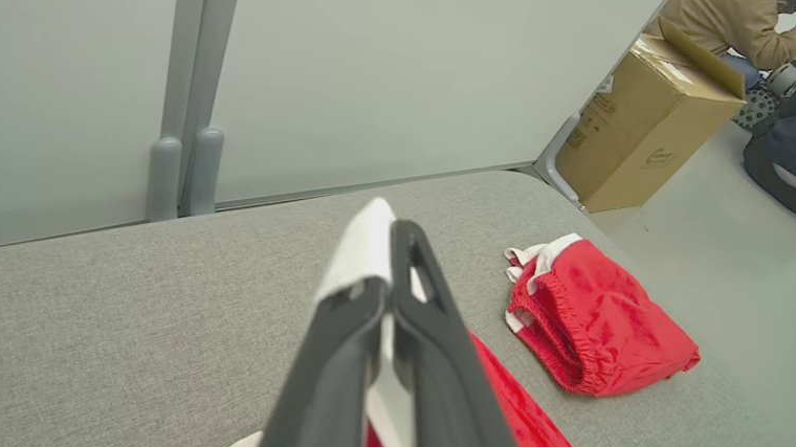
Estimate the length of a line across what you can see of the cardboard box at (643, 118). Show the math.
Physical span ~ 50.3 cm
Opposite edges: (573, 186), (710, 54)
Span in pixels = sqrt((710 - 573)**2 + (186 - 54)**2) = 190 px
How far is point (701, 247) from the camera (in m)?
1.539
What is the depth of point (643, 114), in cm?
123.3
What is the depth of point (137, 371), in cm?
31.7
